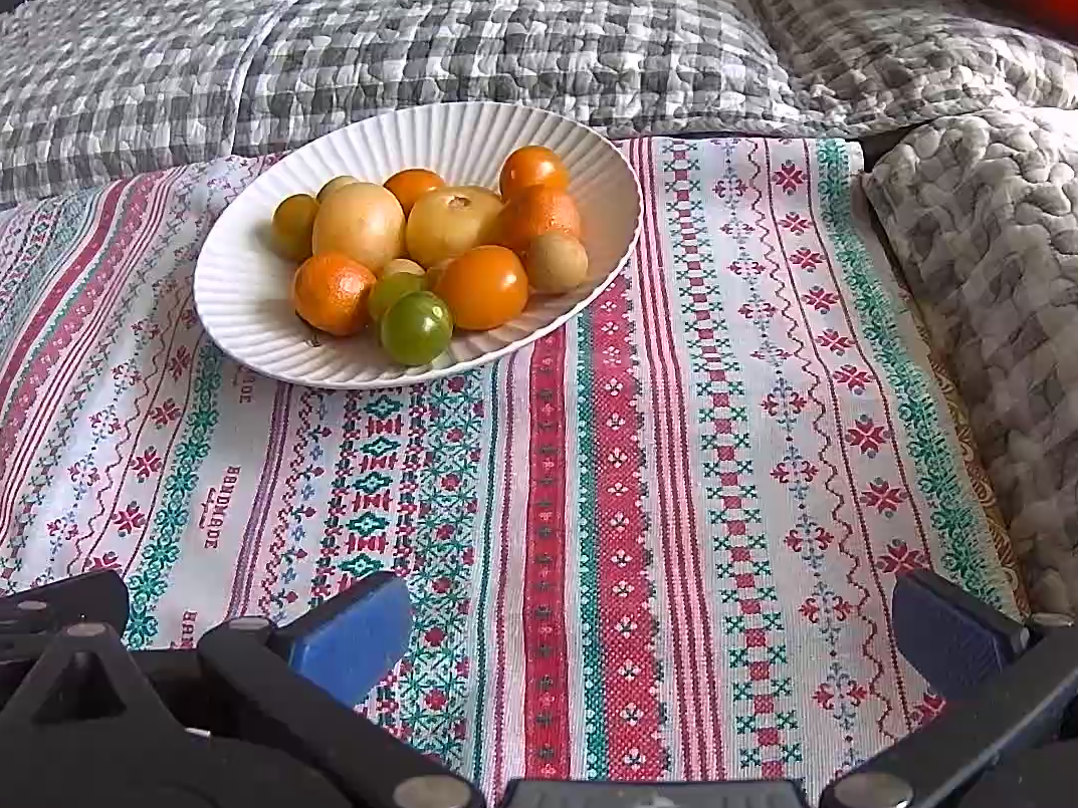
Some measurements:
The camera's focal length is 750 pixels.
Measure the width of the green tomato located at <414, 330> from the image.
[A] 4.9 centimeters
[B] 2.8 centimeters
[B] 2.8 centimeters

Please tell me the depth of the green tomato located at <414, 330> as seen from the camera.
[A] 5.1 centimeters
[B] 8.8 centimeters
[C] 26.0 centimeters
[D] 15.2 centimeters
[C] 26.0 centimeters

